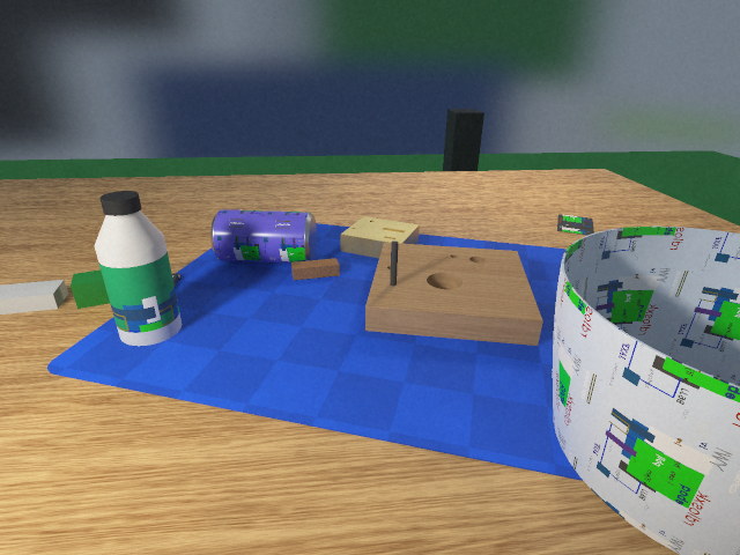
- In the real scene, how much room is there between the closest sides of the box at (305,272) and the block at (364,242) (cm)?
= 5.4
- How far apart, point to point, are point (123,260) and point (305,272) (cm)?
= 21.0
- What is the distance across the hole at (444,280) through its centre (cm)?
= 3.9
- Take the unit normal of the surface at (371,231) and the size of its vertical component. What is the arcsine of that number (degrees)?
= 90
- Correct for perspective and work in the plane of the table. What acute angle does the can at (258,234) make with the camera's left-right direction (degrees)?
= 3
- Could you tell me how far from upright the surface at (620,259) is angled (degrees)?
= 5
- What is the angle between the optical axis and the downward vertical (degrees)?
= 63
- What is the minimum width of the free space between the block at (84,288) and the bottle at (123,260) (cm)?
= 5.6
